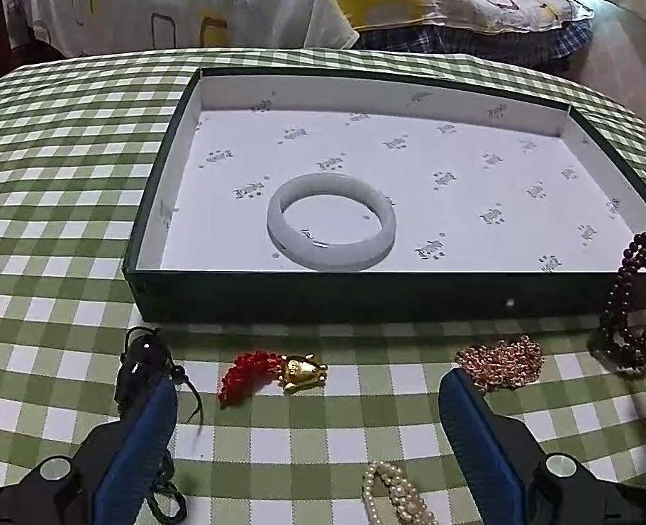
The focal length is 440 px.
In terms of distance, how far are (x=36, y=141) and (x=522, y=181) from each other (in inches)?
14.76

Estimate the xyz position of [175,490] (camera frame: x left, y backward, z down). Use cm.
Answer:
(5.1, -13.1, 8.0)

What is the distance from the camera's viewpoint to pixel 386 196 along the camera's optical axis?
0.260 metres

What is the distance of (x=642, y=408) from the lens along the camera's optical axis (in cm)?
17.1

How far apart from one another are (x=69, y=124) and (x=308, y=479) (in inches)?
12.56

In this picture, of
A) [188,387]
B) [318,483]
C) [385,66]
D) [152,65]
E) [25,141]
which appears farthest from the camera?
[385,66]

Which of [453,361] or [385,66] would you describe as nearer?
[453,361]

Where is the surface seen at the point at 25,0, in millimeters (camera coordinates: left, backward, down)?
(1301, -1318, -1170)

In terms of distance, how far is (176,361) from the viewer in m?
0.172

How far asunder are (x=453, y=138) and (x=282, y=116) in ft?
0.438

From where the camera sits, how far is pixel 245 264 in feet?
0.693

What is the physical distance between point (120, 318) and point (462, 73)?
18.57 inches

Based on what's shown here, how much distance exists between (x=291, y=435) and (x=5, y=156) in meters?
0.301

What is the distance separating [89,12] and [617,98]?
6.207 feet

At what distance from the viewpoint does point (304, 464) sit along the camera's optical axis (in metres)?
0.147

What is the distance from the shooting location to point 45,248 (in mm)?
207

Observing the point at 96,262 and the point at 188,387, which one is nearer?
the point at 188,387

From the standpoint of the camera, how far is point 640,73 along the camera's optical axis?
1246mm

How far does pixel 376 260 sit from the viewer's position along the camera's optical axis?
220 mm

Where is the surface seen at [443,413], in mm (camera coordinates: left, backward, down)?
(-33, -112, 41)

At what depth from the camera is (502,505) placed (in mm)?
71

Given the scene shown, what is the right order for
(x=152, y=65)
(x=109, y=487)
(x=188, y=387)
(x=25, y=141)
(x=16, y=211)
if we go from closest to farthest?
(x=109, y=487), (x=188, y=387), (x=16, y=211), (x=25, y=141), (x=152, y=65)

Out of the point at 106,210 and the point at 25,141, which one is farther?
the point at 25,141
